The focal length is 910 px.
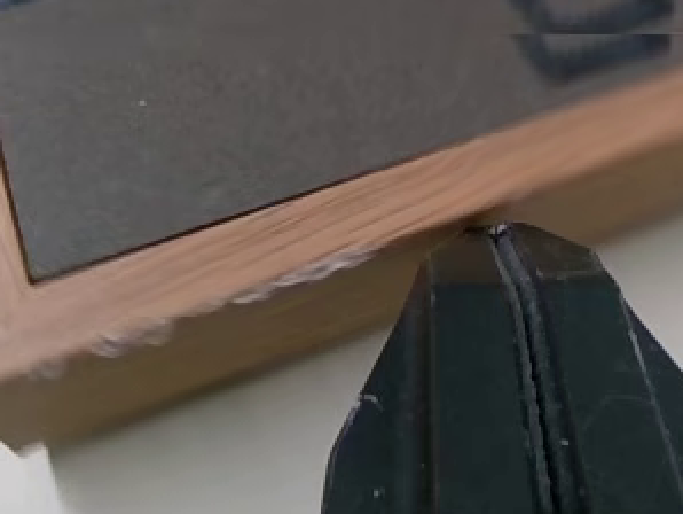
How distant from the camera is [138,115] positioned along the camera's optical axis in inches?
4.09

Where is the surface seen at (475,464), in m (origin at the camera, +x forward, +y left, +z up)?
(0.062, -0.009, -0.014)

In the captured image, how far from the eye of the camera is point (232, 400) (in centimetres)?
12.4

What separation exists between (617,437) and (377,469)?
0.017 metres

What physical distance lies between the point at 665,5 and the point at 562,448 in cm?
7.7

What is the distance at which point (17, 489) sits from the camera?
0.118 m

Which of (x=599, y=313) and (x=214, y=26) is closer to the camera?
(x=599, y=313)

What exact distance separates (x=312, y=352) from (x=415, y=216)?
3.3cm

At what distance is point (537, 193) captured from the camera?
0.102 metres

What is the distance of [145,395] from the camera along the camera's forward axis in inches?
4.16

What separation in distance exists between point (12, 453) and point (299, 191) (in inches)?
2.07

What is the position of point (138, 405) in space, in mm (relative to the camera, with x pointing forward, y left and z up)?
(106, 23, -17)

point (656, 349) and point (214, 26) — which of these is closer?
point (656, 349)

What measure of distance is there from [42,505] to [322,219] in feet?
0.171

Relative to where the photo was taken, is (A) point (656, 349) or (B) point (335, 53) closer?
(A) point (656, 349)

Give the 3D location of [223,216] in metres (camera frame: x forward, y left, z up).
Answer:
(0.097, 0.012, 0.004)

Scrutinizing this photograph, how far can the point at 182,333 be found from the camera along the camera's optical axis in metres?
0.097

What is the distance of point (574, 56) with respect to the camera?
0.112m

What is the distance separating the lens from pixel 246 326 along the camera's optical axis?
0.101 m

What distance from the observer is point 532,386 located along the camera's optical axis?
67 mm
